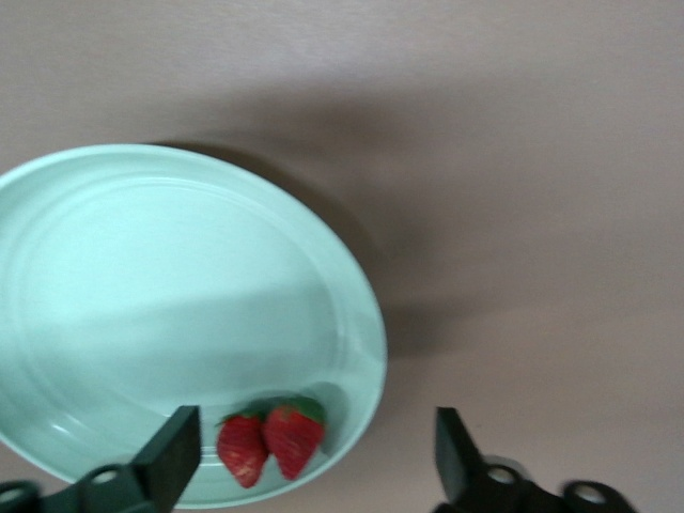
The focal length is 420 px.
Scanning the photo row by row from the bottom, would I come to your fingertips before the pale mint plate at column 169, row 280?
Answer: yes
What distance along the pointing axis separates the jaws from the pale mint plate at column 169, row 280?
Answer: 35 millimeters
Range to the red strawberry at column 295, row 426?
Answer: 203 millimeters
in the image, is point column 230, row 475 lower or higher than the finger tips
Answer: lower
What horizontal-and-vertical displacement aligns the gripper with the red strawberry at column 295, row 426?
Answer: 14 millimeters to the left / 22 millimeters down
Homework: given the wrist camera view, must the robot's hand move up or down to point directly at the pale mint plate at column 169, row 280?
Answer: up
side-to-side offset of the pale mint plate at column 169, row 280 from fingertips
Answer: 73 millimeters to the left
